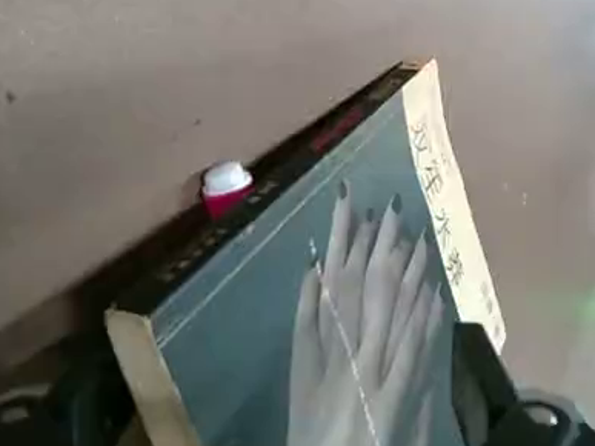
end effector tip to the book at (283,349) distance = 0.8 cm
